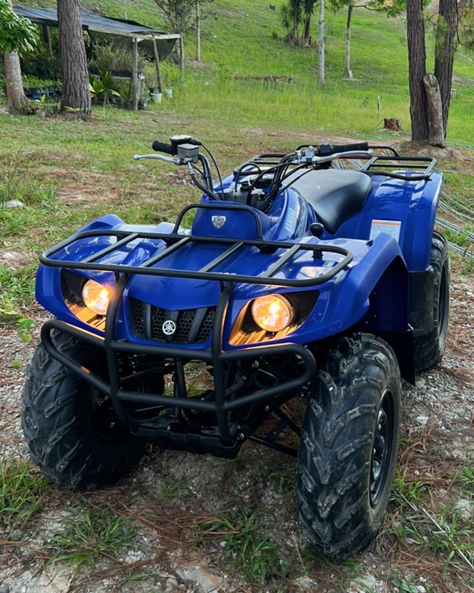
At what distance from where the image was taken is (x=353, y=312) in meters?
1.94

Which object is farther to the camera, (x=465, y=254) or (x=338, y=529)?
(x=465, y=254)

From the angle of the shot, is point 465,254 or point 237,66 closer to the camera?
point 465,254

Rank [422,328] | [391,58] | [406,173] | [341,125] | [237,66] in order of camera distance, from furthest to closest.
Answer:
[391,58] → [237,66] → [341,125] → [406,173] → [422,328]

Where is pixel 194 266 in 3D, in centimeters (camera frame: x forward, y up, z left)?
(221, 11, 15)

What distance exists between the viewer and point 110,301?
6.74ft

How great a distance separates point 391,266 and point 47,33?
75.7ft

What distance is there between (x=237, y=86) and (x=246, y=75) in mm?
10251

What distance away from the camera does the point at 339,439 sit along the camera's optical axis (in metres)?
1.99

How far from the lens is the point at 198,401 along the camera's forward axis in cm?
199

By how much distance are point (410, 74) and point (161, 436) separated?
10.5 metres

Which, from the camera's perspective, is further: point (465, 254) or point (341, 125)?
point (341, 125)

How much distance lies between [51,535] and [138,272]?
43.2 inches

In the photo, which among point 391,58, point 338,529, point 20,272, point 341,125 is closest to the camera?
point 338,529

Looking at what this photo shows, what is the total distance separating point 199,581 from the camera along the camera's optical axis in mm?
2129

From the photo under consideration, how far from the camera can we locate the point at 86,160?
28.8 feet

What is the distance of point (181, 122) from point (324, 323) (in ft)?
45.4

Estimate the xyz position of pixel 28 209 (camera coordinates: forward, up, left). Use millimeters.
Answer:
(6160, 861, 2072)

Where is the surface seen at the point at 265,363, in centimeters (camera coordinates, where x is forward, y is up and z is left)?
(209, -23, -10)

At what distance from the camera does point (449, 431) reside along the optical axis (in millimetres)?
3031

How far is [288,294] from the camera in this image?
202cm

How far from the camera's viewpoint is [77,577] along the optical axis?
2139 millimetres

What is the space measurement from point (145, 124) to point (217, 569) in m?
12.9
